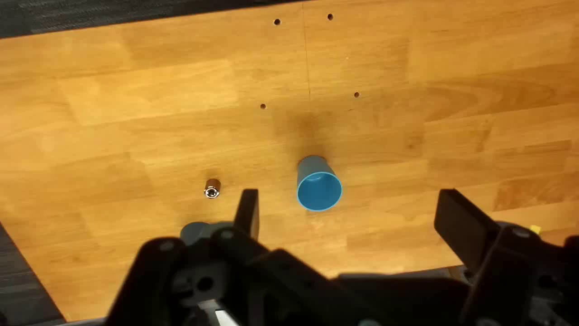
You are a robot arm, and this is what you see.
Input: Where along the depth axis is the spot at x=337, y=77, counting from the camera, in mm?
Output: around 548mm
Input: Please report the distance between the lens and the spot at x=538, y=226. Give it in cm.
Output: around 73.3cm
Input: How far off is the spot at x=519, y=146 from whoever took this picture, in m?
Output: around 0.633m
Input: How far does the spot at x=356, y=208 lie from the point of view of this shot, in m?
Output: around 0.680m
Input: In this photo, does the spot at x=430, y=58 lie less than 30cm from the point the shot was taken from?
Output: no
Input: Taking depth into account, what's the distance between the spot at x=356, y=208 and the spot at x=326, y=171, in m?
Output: around 0.178m
